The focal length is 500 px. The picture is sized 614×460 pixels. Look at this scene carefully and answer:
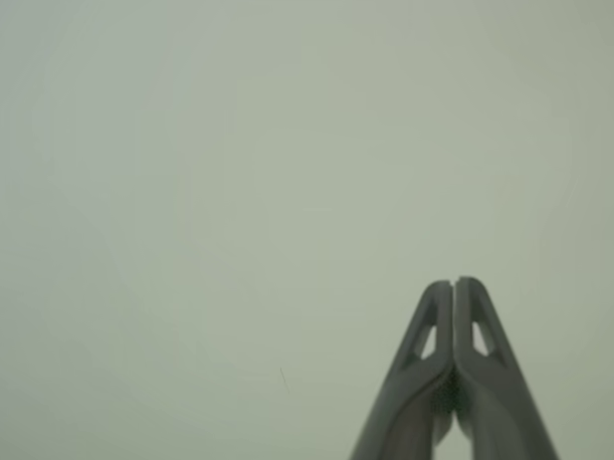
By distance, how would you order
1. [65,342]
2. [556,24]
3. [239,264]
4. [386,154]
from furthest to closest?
[65,342]
[239,264]
[386,154]
[556,24]

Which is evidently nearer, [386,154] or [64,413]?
[386,154]

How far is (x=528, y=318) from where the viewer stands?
2.550ft

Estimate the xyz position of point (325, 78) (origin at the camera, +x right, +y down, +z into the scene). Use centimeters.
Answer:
(2.9, -20.0, 72.1)

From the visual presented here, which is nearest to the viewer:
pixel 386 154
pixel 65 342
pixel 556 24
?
pixel 556 24

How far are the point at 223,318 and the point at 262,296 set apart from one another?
0.295ft

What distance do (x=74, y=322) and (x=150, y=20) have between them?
54.1 centimetres

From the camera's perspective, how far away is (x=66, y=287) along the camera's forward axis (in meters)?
0.96

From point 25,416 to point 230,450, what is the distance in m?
0.42

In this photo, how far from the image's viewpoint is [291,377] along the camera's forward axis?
3.043 ft

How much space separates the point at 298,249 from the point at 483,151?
1.068 ft

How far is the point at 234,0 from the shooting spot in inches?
27.99

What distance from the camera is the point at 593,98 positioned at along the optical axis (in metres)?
0.63

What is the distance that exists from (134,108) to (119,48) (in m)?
0.07

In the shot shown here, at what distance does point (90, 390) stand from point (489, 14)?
0.97 meters

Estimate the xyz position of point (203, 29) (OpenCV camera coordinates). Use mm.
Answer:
(-123, -251, 734)

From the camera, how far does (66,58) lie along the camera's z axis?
0.80 metres

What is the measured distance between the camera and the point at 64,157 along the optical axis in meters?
0.86

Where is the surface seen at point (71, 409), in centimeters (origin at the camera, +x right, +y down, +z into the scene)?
(-46.6, 36.4, 108.7)

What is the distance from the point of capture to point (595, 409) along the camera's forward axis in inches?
31.68

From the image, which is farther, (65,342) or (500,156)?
(65,342)

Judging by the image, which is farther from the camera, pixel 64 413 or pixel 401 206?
pixel 64 413

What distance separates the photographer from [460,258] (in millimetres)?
768
